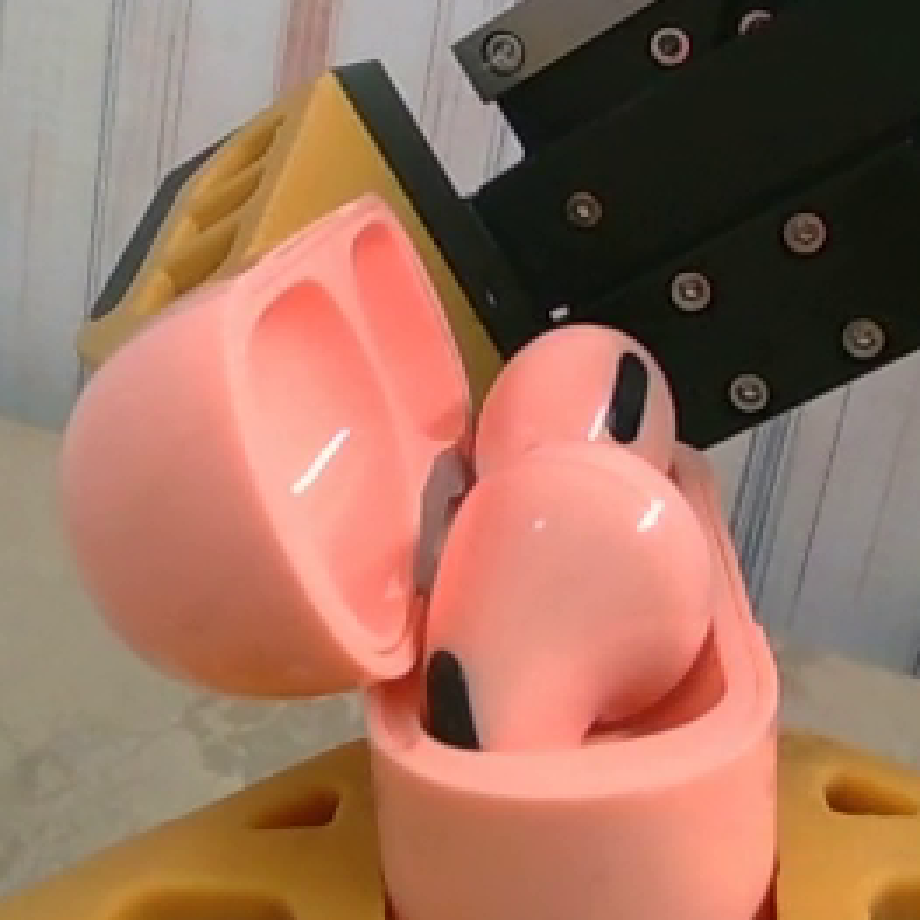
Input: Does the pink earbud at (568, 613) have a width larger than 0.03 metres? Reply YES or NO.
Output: NO.
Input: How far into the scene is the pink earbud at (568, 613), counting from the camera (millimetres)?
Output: 66
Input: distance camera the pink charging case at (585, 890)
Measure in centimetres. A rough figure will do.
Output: 6
